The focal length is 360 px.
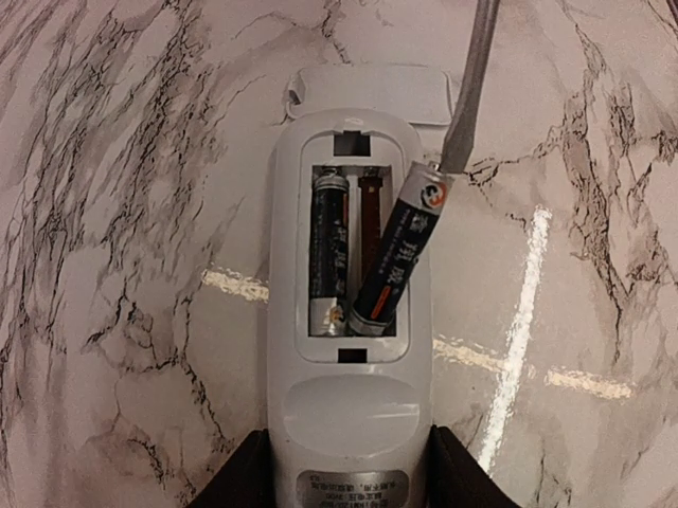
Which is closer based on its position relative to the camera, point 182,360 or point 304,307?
point 304,307

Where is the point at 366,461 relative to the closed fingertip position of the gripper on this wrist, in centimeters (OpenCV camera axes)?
(0.4, -0.5, -1.7)

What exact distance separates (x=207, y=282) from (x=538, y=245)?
0.360 feet

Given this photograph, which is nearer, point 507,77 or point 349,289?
point 349,289

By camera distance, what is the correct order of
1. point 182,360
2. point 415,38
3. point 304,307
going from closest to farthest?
1. point 304,307
2. point 182,360
3. point 415,38

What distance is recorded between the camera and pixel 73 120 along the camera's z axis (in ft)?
0.452

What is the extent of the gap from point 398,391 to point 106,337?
106mm

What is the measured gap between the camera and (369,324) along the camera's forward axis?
0.084 meters

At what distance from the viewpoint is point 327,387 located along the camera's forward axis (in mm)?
81

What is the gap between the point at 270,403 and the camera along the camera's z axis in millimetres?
85

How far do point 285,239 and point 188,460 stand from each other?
0.082 meters

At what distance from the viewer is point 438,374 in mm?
100

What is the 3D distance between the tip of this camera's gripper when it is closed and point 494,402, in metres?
0.045

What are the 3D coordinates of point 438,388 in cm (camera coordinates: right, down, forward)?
(2.7, 3.8, 9.9)

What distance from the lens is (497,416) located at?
0.313ft

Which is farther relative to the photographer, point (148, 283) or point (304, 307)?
point (148, 283)

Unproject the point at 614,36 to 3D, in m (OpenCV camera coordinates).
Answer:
(0.141, -0.118, 0.124)

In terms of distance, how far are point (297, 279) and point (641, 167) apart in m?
0.141

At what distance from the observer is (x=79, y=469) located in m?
0.100

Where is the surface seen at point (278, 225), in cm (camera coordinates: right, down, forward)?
(-1.8, -1.0, 9.4)

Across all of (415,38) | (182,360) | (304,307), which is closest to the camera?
(304,307)

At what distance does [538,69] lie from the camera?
121mm

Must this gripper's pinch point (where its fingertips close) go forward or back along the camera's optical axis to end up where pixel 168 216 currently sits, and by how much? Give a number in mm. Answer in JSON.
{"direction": "forward", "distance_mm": 26}

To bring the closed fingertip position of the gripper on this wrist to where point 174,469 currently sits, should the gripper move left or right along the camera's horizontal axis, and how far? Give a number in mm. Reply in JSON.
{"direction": "left", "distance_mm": 60}

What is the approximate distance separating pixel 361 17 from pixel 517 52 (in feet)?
0.229

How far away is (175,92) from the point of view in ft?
0.435

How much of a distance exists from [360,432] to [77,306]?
118 mm
